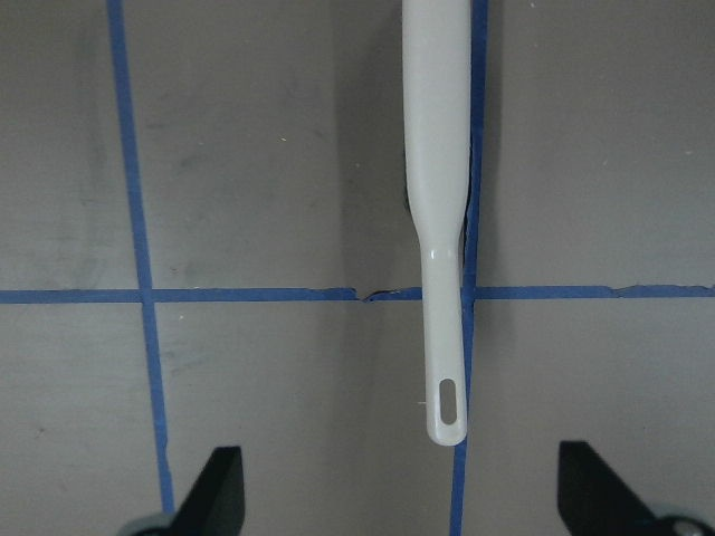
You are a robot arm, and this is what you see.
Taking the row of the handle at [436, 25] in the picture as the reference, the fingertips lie below it.
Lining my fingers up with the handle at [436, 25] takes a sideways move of 1.2 in right.
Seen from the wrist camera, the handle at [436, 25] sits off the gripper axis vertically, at 7.2 in up.
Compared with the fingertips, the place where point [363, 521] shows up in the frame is lower.
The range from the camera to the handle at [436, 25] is 11.5 in.
